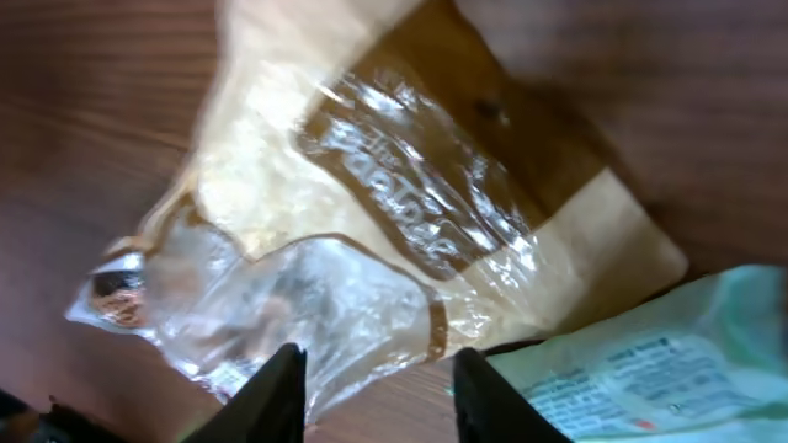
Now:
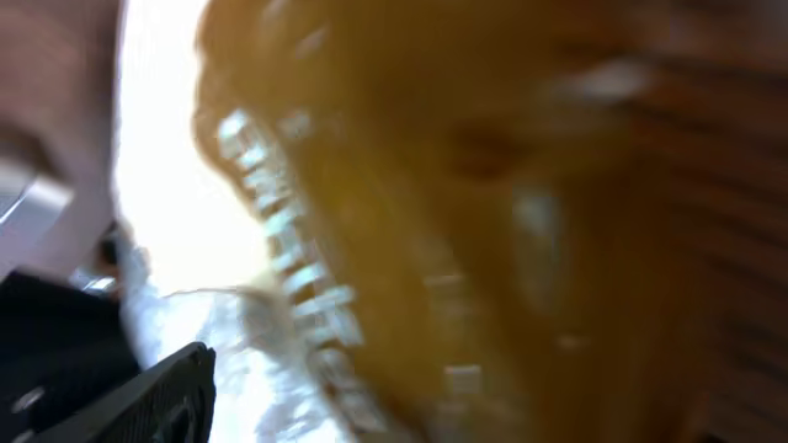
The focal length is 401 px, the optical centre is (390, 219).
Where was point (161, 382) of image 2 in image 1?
on the gripper
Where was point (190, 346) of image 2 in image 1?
moved
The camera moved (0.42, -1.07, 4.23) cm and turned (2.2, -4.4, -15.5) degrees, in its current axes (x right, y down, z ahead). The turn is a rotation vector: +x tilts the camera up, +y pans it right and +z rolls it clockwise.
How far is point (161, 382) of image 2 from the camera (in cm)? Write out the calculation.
In image 1: it moves with the camera, so can't triangulate
Estimated depth ≈ 7.5 cm
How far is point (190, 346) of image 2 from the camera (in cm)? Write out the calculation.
In image 1: it moved, so can't triangulate
Estimated depth ≈ 8.9 cm
